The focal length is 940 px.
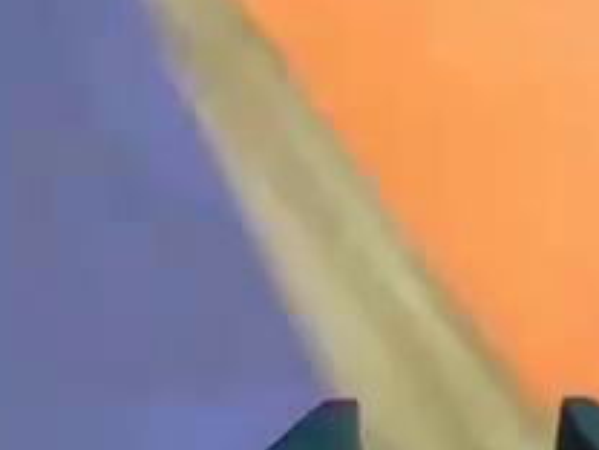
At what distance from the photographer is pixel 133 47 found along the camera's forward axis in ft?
0.941

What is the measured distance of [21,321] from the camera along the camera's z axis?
286 mm

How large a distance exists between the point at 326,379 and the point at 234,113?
0.265ft

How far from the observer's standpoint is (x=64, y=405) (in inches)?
10.99

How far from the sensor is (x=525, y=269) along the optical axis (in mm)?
249

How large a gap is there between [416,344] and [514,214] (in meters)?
0.044

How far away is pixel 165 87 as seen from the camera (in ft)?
0.927

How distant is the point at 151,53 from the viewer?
0.935 feet

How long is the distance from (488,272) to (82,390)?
12.3 centimetres

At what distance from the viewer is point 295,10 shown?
0.275m

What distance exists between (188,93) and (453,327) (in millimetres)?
103

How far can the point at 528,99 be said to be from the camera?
25.5 cm

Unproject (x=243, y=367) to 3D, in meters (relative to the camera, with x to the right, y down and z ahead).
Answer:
(-0.015, 0.041, 0.266)

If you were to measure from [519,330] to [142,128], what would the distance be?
12.4cm

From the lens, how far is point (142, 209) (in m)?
0.280

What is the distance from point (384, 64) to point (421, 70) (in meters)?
0.011

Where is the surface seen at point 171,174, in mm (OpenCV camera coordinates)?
(-37, -14, 279)

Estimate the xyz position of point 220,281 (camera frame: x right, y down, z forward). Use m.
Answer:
(-0.022, 0.016, 0.271)
